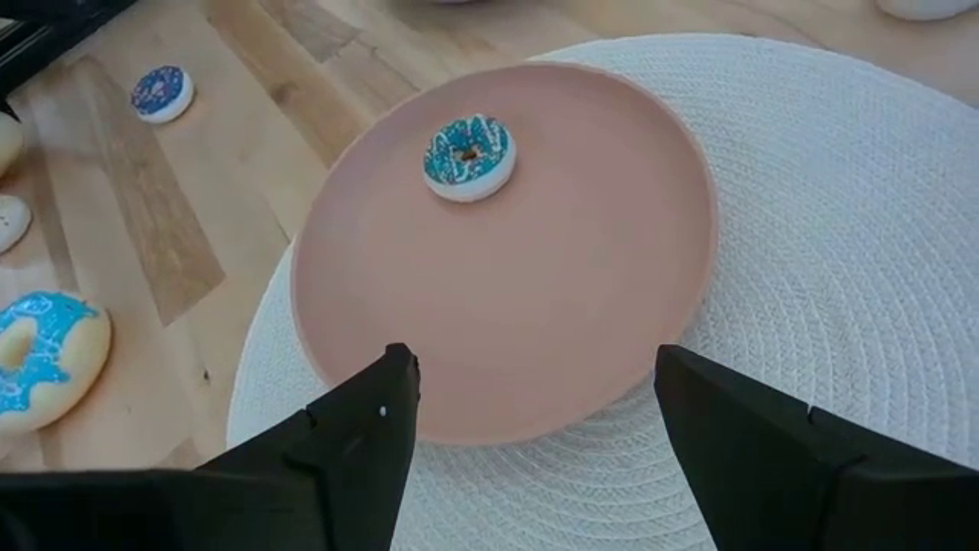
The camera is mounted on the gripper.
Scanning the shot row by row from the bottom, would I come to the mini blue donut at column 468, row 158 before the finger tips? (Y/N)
N
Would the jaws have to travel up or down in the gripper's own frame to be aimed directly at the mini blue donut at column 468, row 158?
up
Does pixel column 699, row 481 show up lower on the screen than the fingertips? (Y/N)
Y
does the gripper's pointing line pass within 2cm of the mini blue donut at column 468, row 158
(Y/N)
N
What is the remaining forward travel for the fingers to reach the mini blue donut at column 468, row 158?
about 159mm
